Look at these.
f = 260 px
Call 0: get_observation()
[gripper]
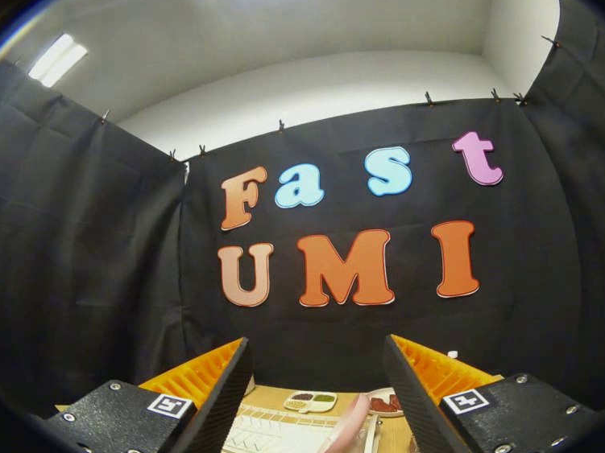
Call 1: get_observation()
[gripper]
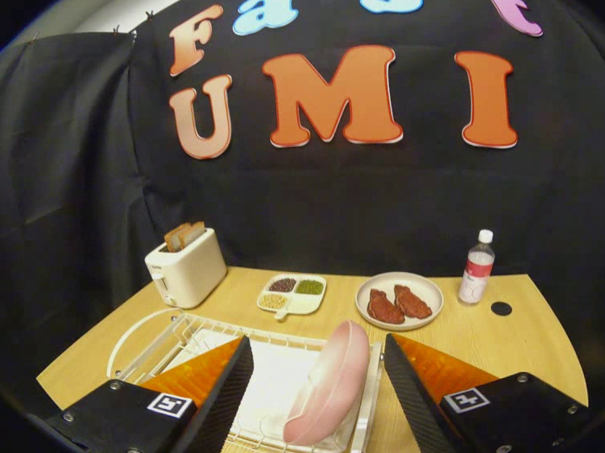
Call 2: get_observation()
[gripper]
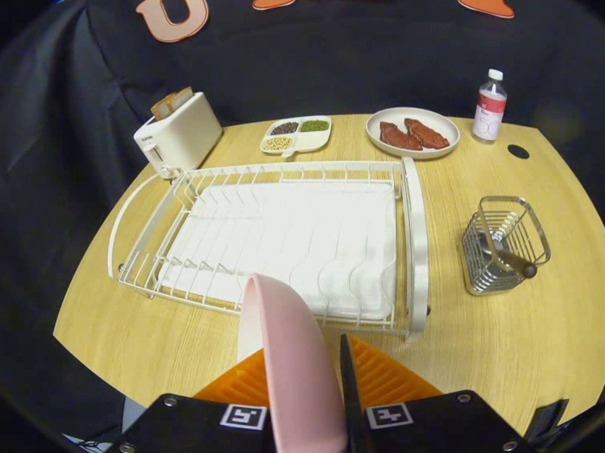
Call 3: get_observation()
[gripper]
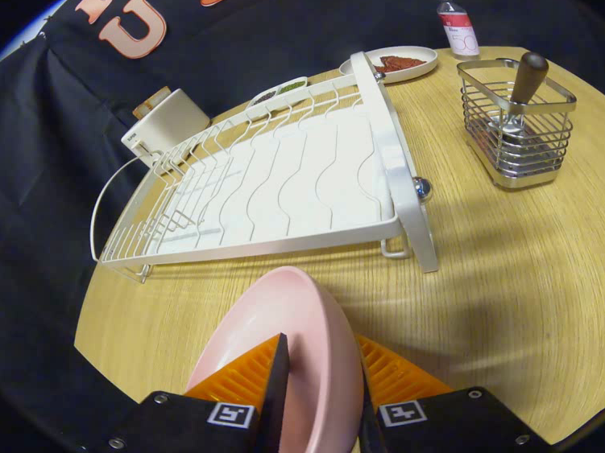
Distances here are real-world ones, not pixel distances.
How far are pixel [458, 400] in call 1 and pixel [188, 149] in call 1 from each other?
I get 92.5 centimeters.

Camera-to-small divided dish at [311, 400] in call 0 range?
Roughly 66.2 centimeters from the viewpoint.

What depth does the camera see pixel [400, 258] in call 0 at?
84.2 centimeters from the camera.

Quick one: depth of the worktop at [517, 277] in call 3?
It's about 13.5 centimeters away.

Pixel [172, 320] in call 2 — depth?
32.2 centimeters from the camera.

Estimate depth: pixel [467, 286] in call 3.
Somewhere near 15.2 centimeters.

